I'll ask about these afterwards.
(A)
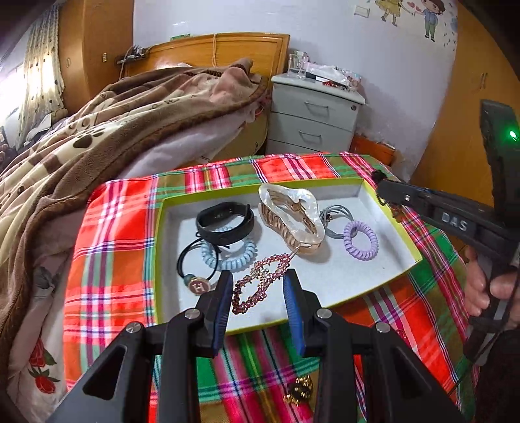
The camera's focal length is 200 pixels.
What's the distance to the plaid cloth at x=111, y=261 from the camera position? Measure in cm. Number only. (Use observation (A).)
17.8
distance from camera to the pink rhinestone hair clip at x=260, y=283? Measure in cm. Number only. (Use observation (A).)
12.1
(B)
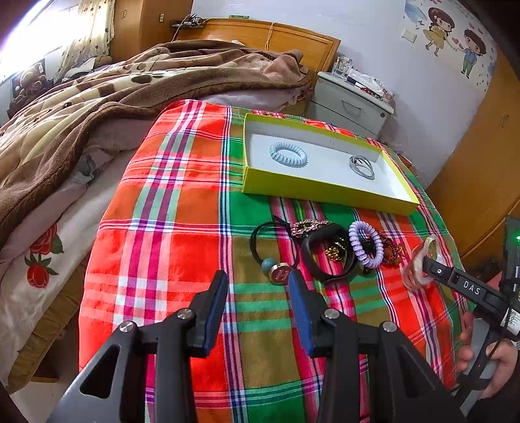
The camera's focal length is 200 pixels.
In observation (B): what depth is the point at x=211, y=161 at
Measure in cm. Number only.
23.3
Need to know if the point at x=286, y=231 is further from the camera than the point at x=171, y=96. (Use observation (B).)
no
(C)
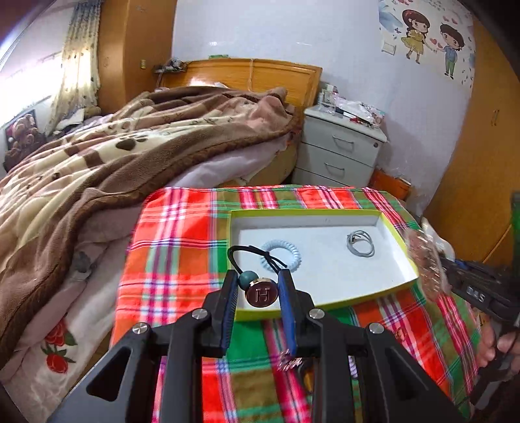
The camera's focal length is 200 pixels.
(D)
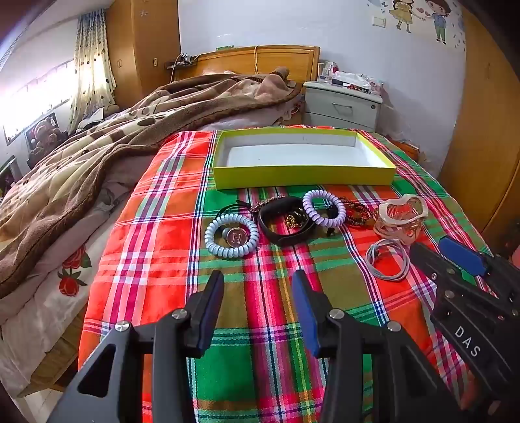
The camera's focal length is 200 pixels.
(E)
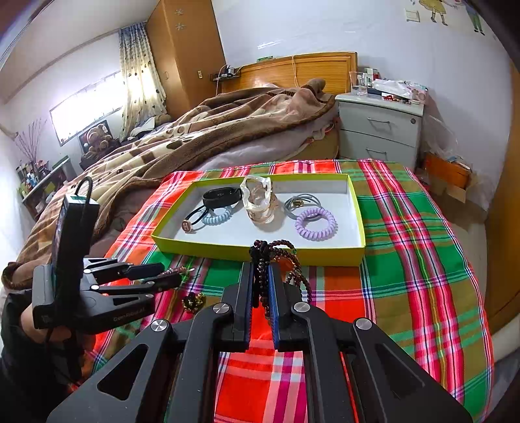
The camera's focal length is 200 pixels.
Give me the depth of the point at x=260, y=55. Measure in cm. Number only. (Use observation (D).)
108.8
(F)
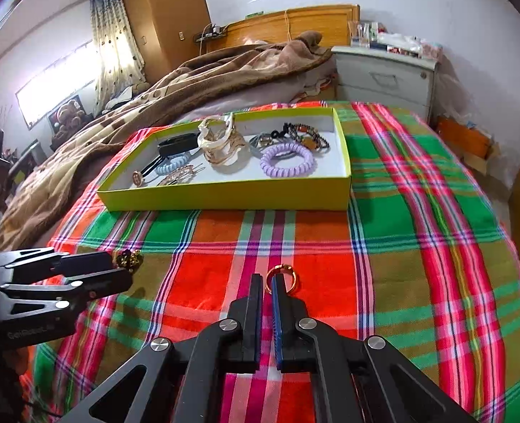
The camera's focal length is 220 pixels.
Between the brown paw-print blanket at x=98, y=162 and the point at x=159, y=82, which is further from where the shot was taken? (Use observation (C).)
point at x=159, y=82
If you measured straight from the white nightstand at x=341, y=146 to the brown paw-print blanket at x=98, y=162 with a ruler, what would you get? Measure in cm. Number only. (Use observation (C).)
99.6
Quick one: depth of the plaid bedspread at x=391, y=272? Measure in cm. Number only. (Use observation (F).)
12.3
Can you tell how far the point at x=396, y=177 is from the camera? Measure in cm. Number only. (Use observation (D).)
29.1
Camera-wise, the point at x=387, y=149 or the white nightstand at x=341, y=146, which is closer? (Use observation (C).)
white nightstand at x=341, y=146
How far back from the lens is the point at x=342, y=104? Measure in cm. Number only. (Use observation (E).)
72.2
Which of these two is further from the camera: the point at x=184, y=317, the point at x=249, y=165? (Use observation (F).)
point at x=249, y=165
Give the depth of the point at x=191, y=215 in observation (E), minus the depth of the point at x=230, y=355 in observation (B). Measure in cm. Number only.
21.5
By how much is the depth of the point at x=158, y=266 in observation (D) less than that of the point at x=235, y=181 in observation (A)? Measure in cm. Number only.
10.3
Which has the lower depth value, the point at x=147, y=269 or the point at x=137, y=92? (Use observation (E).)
point at x=147, y=269
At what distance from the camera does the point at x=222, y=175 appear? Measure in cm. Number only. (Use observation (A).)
28.7
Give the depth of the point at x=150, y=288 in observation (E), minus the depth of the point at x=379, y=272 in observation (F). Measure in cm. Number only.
4.4
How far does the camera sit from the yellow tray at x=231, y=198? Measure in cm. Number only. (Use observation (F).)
17.8
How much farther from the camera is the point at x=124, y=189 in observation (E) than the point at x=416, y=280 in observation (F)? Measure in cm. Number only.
35.6
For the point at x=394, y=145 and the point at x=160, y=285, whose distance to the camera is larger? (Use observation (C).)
point at x=394, y=145
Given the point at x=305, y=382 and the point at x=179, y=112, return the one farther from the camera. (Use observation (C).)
point at x=179, y=112
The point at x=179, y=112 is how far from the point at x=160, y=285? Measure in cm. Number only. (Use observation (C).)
91.9
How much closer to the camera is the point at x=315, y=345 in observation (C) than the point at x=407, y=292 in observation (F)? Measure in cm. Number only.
4.6
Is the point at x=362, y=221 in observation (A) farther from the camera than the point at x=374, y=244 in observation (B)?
yes
